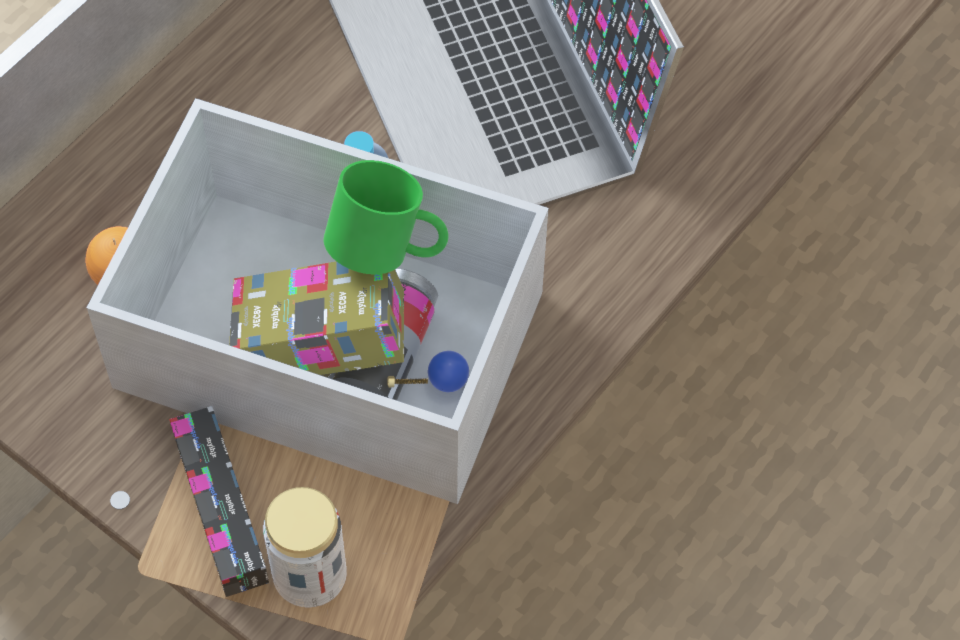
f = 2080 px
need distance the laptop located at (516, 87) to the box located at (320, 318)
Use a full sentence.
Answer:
The straight-line distance between the laptop located at (516, 87) and the box located at (320, 318) is 0.43 m.
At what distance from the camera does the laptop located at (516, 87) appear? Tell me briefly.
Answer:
The laptop located at (516, 87) sits 2.32 m from the camera.
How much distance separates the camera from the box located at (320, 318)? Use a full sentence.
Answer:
The camera is separated from the box located at (320, 318) by 2.04 m.
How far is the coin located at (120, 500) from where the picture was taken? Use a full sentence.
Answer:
The coin located at (120, 500) has a depth from the camera of 2.09 m.
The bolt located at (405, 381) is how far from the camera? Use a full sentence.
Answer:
The bolt located at (405, 381) appears at a camera distance of 2.08 m.
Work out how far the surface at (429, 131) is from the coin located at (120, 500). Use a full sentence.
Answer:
The distance from the surface at (429, 131) to the coin located at (120, 500) is 0.54 m.
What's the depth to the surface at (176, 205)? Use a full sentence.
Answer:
By my estimate, the surface at (176, 205) is 2.14 m from the camera.
